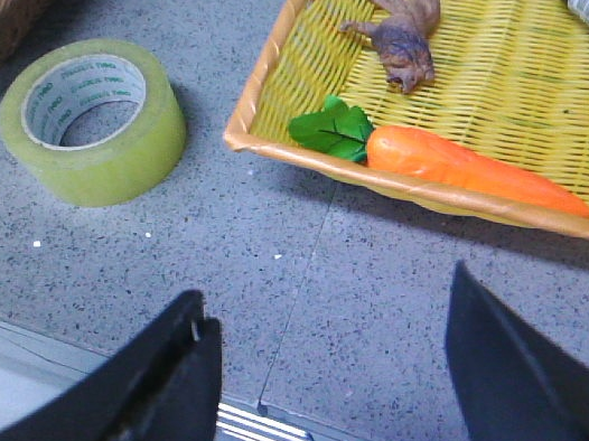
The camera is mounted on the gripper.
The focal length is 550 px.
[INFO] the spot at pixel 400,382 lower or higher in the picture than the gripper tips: lower
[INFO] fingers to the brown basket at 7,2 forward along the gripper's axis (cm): 31.3
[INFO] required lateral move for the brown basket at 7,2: left
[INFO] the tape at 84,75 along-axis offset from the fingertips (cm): 29.8
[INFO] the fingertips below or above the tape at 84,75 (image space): below
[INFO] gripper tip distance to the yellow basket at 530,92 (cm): 33.5
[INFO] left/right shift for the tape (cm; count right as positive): -17.3
